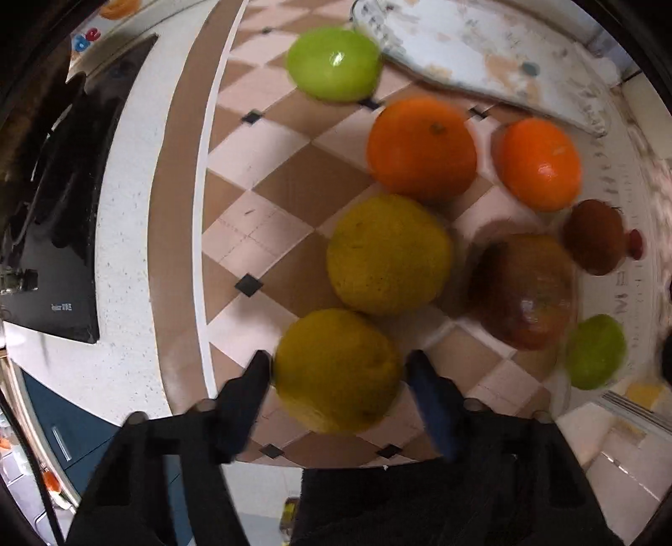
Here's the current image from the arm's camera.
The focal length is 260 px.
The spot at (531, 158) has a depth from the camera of 10.1cm.
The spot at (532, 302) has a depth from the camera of 9.2cm.
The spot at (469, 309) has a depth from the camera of 14.5cm.
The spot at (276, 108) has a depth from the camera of 14.7cm.
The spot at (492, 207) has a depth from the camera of 14.3cm.
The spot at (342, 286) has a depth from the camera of 10.8cm.
